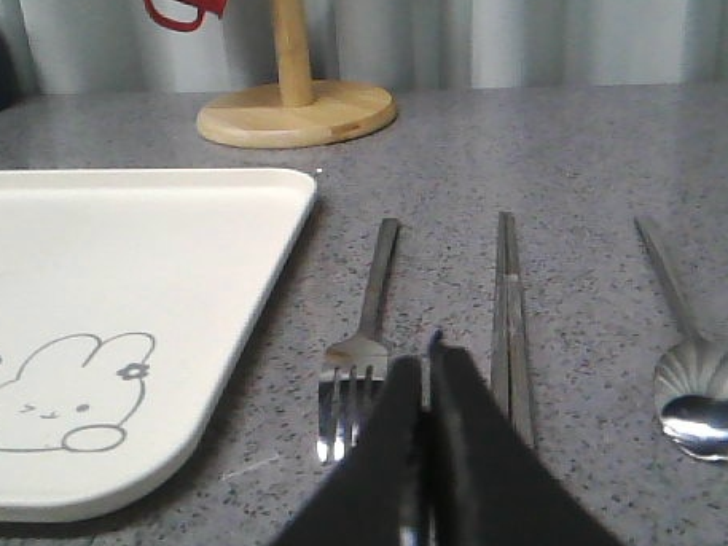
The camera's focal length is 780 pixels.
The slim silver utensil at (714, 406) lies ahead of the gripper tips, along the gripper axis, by 11.5 centimetres.
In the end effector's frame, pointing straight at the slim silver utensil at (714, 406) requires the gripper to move down.
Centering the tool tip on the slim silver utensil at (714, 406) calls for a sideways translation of 9.1 centimetres right.
